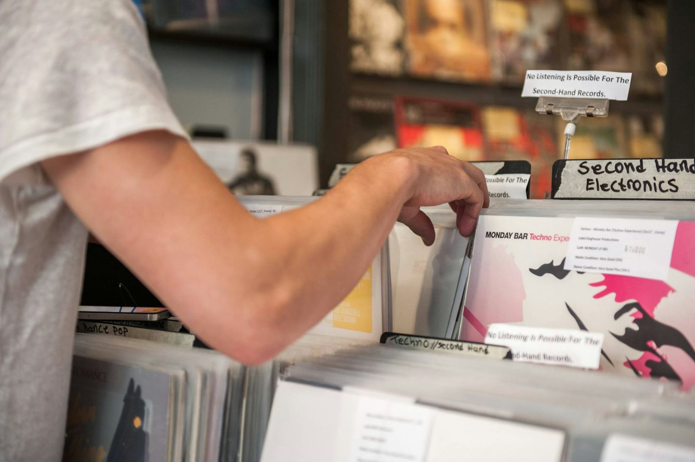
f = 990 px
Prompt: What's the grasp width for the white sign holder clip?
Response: Somewhere near 8.3 centimeters.

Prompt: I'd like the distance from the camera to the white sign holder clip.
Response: Estimated at 115.6 centimeters.

